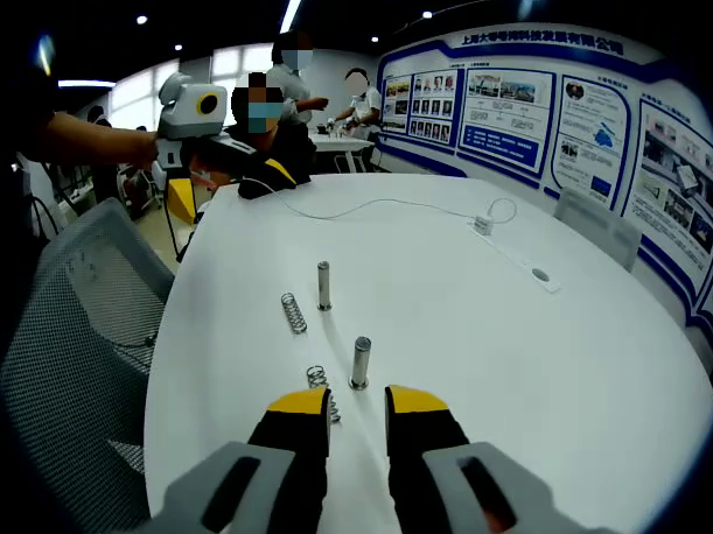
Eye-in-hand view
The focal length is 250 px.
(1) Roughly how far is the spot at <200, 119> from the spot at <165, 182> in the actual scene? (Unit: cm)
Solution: 9.2
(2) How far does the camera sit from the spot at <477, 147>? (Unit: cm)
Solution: 227.4
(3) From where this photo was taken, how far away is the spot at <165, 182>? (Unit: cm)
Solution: 15.7
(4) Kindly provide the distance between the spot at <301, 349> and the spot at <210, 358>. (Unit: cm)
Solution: 9.4
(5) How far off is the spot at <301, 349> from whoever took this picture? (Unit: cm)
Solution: 22.4
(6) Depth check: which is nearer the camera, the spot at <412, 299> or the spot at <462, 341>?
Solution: spot at <462, 341>
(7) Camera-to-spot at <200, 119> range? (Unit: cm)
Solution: 19.0
